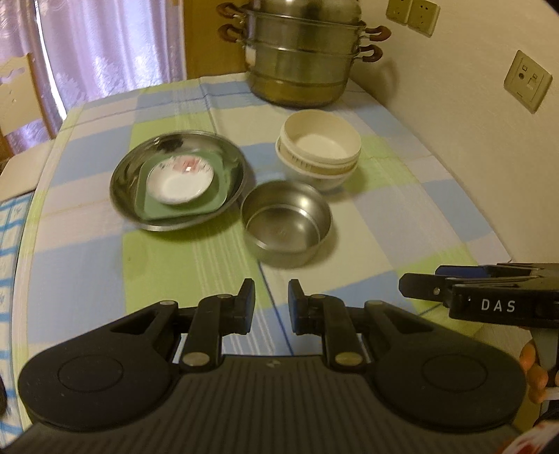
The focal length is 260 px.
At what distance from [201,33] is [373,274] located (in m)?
0.687

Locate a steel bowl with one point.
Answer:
(285,227)

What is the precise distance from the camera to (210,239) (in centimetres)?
34.3

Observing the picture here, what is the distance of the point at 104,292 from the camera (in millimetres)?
276

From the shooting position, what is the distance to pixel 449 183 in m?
0.466

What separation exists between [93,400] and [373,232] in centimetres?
38.6

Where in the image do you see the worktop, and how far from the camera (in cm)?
[402,217], 39.6 cm

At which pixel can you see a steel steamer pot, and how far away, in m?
[300, 66], 0.466 m

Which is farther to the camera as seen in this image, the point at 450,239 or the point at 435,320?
the point at 450,239

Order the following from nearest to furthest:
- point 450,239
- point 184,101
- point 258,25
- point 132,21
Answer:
point 450,239, point 258,25, point 184,101, point 132,21

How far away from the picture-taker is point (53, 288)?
26.2cm

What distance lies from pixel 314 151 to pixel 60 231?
0.440 m

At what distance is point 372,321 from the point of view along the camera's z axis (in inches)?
3.26

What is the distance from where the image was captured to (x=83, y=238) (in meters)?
0.317

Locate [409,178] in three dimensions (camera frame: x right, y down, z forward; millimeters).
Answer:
(270, -84, 459)

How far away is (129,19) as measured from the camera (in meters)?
0.940

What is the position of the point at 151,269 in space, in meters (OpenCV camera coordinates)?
(-0.156, 0.062, 0.306)

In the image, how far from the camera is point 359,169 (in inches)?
17.94

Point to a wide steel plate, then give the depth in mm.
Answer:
(122,182), 354 mm

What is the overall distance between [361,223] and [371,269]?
76 mm
